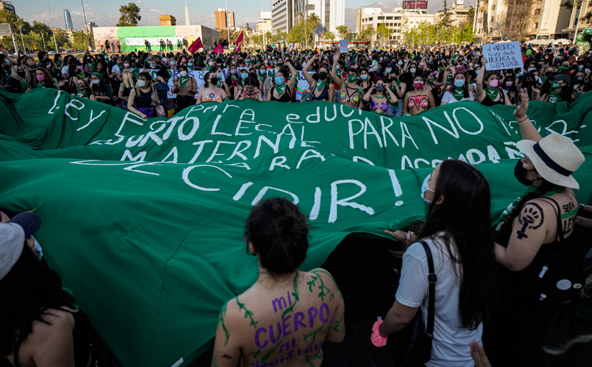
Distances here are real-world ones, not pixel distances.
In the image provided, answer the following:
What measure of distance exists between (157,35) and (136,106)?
73.4 metres

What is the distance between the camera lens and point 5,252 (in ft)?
4.32

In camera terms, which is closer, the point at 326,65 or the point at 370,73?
the point at 370,73

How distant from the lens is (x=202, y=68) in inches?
642

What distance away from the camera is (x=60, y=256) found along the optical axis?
7.06 ft

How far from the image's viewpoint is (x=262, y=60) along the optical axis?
2133 cm

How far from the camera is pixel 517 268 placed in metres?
1.95

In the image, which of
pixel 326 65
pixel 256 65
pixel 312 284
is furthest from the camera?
pixel 256 65

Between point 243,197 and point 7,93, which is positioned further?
point 7,93

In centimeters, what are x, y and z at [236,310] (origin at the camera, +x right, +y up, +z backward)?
(-23, -49, -137)

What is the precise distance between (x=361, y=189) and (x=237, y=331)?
2064mm

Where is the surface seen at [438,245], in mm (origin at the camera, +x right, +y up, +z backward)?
(638, -276, -1588)

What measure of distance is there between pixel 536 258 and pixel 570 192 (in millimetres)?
431

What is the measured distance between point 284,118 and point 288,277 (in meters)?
4.46

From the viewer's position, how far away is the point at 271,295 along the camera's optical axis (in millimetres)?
1399

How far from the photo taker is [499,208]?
2680 millimetres

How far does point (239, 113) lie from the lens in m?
5.51

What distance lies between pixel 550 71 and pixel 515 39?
58.2m

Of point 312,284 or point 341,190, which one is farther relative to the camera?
point 341,190

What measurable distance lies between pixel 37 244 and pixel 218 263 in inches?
38.3

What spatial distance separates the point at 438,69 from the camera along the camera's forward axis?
15.3 metres

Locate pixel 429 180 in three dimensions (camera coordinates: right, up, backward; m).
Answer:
(0.67, 0.02, -1.79)

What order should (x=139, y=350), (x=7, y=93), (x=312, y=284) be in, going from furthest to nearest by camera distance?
(x=7, y=93)
(x=139, y=350)
(x=312, y=284)
